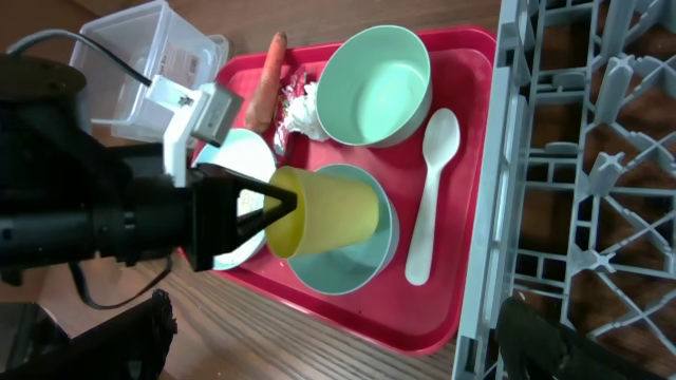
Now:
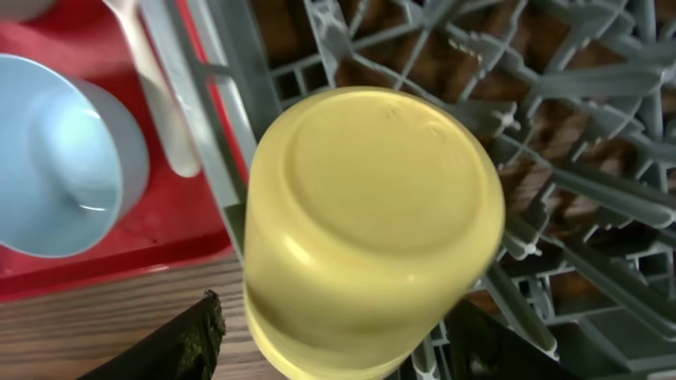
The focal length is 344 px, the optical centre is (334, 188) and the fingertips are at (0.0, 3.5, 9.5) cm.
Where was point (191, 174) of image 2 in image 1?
[418, 284]
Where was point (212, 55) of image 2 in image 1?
[495, 230]
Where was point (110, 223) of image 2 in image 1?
[359, 286]
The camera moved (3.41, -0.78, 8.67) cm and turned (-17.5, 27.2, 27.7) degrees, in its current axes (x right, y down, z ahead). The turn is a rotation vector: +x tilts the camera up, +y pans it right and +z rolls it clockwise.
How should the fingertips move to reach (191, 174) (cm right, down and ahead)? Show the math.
In image 1: (418, 284)
Lens distortion: small
Corrected for the turn = (418, 284) rotated by (17.5, -27.2, -27.7) degrees = (265, 169)
Disparity in x = 265 - 191 = 74 px
Pixels from centre = 265 - 334 = -69 px
Depth = (focal length · move right - pixels from centre · move ahead) / disparity = (344 · 3.41 - (-69) · 8.67) / 74 = (1173.04 - (-598.23)) / 74 = 1771.27 / 74 = 23.9 cm
Right of the camera = (x - centre x) · depth / focal length = (191 - 334) · 23.9 / 344 = -9.9 cm
Down from the camera = (y - centre y) · depth / focal length = (174 - 188) · 23.9 / 344 = -1.0 cm
From the fingertips = (right, down, depth) - fingertips = (-9.9, -1.0, 23.9) - (0.0, 3.5, 9.5) = (-9.9, -4.5, 14.4) cm
Between the fingers? no
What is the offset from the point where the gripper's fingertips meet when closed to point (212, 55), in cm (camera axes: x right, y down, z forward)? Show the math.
In image 1: (495, 230)
Lens distortion: small
Corrected for the turn = (495, 230) rotated by (17.5, -27.2, -27.7) degrees = (304, 90)
Disparity in x = 304 - 212 = 92 px
Pixels from centre = 304 - 334 = -30 px
Depth = (focal length · move right - pixels from centre · move ahead) / disparity = (344 · 3.41 - (-30) · 8.67) / 92 = (1173.04 - (-260.1)) / 92 = 1433.14 / 92 = 15.6 cm
Right of the camera = (x - centre x) · depth / focal length = (212 - 334) · 15.6 / 344 = -5.5 cm
Down from the camera = (y - centre y) · depth / focal length = (55 - 188) · 15.6 / 344 = -6.0 cm
From the fingertips = (right, down, depth) - fingertips = (-5.5, -6.0, 15.6) - (0.0, 3.5, 9.5) = (-5.5, -9.5, 6.1) cm
Between the fingers? no
